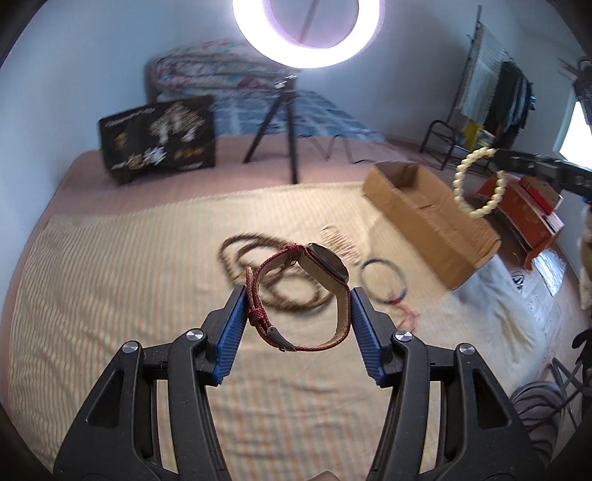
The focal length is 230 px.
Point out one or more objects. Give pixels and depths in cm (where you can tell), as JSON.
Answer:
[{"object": "red woven strap", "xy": [296, 292], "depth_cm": 24.8}, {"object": "small pale bead bracelet", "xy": [339, 241]}, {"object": "open cardboard box", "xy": [429, 218]}, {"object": "clothes rack", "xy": [492, 96]}, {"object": "red box", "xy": [525, 215]}, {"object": "dark bangle", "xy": [383, 276]}]

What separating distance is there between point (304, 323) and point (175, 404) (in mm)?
189

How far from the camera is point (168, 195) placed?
32.5cm

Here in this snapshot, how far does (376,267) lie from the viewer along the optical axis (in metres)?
0.300

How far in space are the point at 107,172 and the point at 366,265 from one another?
1.497ft

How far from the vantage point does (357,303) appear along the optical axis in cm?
10.2

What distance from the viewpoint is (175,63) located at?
0.702 m

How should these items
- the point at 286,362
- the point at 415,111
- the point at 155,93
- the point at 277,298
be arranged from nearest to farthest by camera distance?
the point at 286,362 < the point at 277,298 < the point at 155,93 < the point at 415,111

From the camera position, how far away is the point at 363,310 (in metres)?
0.096

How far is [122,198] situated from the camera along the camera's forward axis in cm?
29.8

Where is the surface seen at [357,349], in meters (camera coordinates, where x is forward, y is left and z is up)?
(0.210, -0.064, -0.119)

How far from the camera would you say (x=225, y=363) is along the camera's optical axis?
7.4 cm

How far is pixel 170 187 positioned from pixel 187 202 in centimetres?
6.0

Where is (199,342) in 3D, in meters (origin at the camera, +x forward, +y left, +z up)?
(0.071, 0.035, -0.039)

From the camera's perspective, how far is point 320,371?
187mm

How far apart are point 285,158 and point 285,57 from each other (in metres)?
0.257

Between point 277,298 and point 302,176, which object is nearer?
point 277,298

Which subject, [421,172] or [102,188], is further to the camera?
[421,172]
